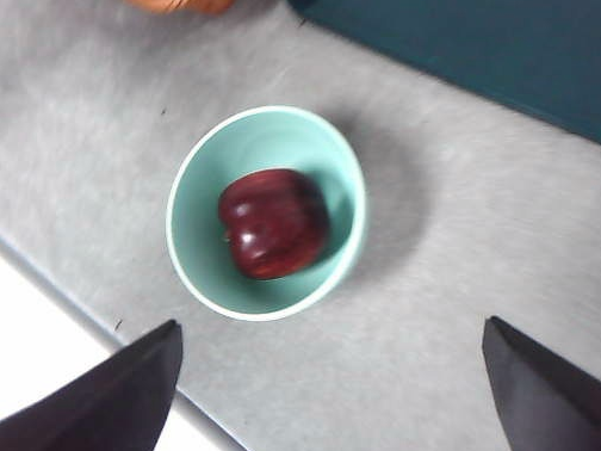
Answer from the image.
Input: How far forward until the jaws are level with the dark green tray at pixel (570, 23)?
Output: 0.223 metres
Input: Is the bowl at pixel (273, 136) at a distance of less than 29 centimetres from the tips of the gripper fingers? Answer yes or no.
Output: Yes
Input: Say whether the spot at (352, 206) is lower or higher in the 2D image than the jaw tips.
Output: Higher
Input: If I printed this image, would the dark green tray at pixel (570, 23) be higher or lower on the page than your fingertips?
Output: Higher
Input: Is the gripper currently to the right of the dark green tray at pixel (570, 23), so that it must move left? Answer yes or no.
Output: No
